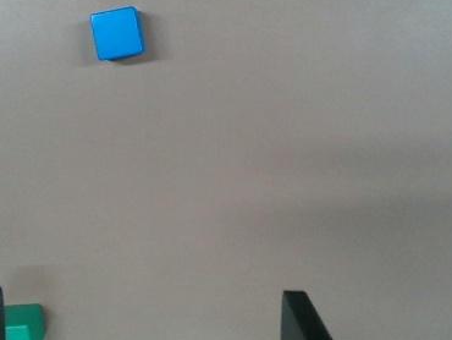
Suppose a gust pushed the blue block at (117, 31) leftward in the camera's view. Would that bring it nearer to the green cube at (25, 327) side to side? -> Yes.
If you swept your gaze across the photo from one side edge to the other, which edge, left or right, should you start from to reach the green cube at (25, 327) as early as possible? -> Left.
